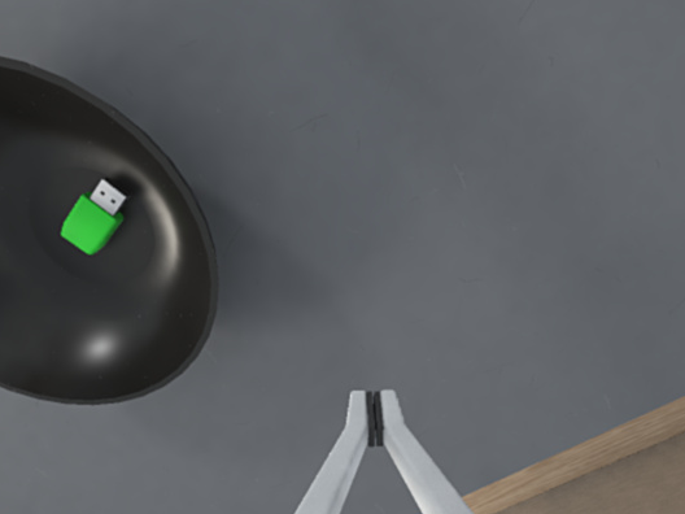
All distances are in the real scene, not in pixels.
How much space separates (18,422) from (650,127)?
38.1 centimetres

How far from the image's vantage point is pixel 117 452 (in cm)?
26.5

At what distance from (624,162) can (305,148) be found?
0.465ft

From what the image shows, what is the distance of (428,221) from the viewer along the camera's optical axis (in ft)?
0.640

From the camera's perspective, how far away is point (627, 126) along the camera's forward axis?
17.5 cm

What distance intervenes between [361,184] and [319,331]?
8.3 cm

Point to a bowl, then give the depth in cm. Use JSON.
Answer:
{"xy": [20, 256], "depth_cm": 20.5}

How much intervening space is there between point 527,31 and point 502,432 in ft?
0.702

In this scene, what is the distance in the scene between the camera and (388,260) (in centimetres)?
20.4

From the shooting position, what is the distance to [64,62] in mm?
177

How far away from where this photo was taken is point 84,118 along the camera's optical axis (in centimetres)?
16.8

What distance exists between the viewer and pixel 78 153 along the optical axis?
18.6 centimetres

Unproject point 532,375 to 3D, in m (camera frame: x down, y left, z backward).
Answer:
(0.068, -0.108, -0.227)

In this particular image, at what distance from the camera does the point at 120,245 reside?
0.666 ft

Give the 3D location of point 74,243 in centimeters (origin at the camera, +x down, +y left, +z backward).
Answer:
(-0.6, 12.6, -19.6)

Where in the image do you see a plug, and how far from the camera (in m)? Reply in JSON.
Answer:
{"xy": [95, 217], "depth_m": 0.190}
